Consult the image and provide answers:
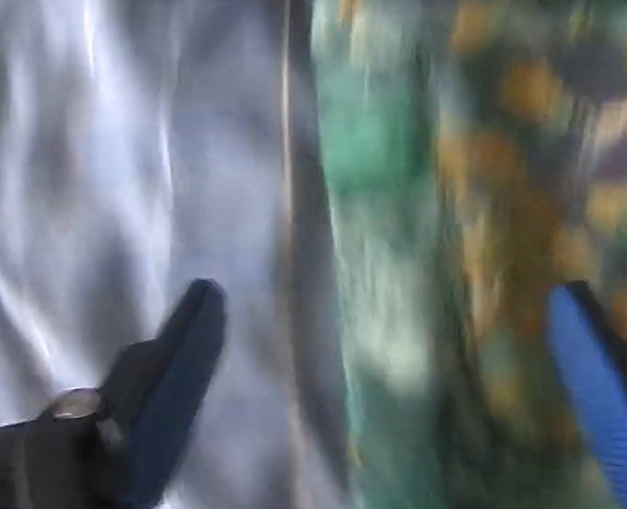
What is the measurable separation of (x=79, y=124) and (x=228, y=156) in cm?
7.9

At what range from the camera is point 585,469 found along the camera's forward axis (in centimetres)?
15.3

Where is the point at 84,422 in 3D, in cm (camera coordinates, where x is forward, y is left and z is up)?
(7.7, 3.4, -2.6)

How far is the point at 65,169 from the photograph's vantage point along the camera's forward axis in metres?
0.237

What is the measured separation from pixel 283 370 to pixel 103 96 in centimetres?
14.6

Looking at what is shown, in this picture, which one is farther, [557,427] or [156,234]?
[156,234]

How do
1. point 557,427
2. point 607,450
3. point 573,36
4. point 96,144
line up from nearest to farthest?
point 607,450, point 557,427, point 573,36, point 96,144

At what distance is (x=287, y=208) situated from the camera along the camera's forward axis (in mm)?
213

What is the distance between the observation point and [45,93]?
251 millimetres

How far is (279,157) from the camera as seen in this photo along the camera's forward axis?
219 mm

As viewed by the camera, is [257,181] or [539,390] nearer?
[539,390]

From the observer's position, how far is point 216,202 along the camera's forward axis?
0.217m

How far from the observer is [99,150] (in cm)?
23.5

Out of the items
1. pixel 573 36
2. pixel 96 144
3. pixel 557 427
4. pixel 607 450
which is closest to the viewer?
pixel 607 450

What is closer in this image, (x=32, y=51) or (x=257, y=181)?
(x=257, y=181)

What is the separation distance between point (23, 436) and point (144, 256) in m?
0.147

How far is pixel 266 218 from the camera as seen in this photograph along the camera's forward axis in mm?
213

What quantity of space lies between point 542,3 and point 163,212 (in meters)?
0.177

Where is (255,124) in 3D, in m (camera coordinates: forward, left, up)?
(0.225, 0.024, 0.052)

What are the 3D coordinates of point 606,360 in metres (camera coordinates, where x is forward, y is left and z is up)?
(0.086, -0.048, -0.020)

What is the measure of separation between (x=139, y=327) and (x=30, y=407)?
62mm

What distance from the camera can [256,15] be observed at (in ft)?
0.797

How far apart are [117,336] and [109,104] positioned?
0.341 feet
